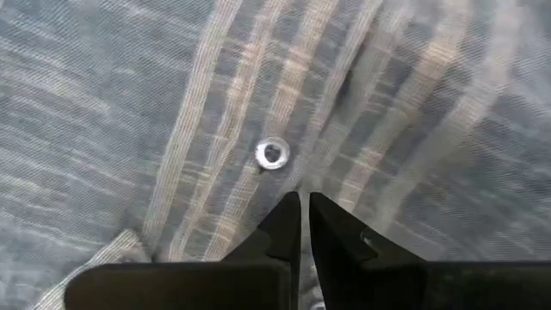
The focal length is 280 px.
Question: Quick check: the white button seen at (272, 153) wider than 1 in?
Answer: no

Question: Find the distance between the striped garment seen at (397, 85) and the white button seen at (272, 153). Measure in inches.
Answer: 2.1 in

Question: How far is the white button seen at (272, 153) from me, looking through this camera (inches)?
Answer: 4.3 in

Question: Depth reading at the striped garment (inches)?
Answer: 4.0 in

